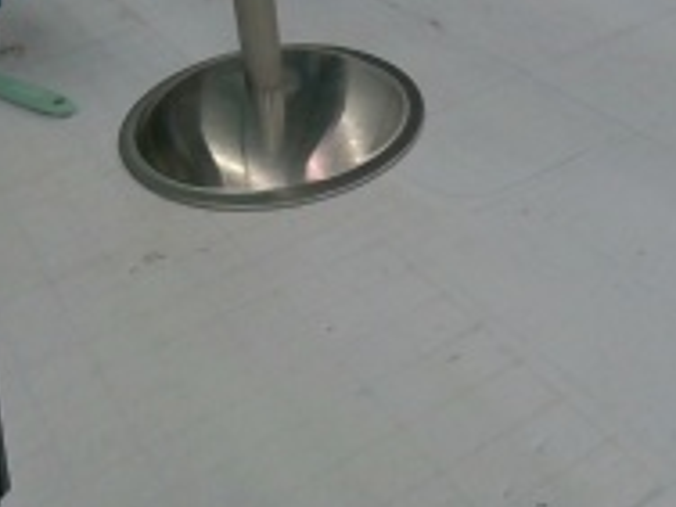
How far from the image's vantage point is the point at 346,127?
0.363 metres

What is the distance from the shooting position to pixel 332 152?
349 mm

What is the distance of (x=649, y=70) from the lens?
1.291ft

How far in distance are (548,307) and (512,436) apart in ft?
0.190

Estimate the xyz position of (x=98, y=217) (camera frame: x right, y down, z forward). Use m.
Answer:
(-0.103, -0.015, 0.331)

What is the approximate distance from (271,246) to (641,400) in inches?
5.71

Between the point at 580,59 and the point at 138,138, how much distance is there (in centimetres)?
22.3

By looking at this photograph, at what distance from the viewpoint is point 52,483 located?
226 millimetres

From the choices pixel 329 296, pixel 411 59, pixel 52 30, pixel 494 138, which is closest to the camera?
pixel 329 296

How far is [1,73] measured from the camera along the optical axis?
1.465 feet

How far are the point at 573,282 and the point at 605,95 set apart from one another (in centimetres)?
13.4

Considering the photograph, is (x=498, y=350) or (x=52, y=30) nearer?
(x=498, y=350)

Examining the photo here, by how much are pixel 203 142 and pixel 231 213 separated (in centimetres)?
5.2

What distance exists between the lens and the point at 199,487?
0.223 m

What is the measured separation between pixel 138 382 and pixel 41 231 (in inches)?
4.17

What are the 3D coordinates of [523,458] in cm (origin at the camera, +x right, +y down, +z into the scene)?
(5.3, 5.9, 22.5)

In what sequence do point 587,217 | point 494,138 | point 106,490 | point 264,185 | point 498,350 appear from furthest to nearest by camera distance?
1. point 494,138
2. point 264,185
3. point 587,217
4. point 498,350
5. point 106,490

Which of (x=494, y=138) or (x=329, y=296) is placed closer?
(x=329, y=296)

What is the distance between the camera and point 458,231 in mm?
307

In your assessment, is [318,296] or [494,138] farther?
[494,138]

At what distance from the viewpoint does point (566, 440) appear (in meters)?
0.229

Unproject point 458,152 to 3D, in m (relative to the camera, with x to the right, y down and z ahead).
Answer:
(0.052, -0.043, 0.350)

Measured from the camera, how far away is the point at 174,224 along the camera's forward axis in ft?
1.064
